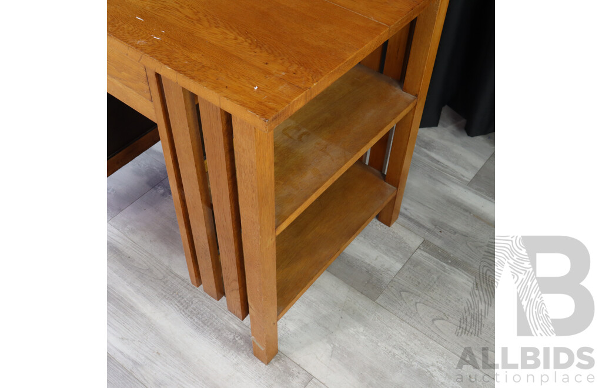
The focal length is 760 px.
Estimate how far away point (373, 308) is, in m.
2.410
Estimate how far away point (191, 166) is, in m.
1.959
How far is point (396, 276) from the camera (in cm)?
250.3
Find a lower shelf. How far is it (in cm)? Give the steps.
Pixel: (326, 230)
Endpoints: (278, 318), (377, 171)
Apparent span = √((377 - 278)² + (318 - 171)²) = 177 px
Real span ≈ 54.6 cm
Distance = focal length × real span / apparent span = 760 × 54.6 / 177 = 234.4 cm
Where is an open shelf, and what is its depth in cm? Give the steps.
Pixel: (331, 137)
Endpoints: (276, 233), (387, 77)
Apparent span = √((387 - 276)² + (233 - 77)²) = 191 px
Real span ≈ 52.7 cm
Distance = focal length × real span / apparent span = 760 × 52.7 / 191 = 209.7 cm
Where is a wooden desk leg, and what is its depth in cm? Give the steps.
Pixel: (257, 232)
Endpoints: (250, 126), (267, 362)
Apparent span = √((267 - 250)² + (362 - 126)²) = 237 px
Real span ≈ 57.6 cm
Distance = focal length × real span / apparent span = 760 × 57.6 / 237 = 184.7 cm
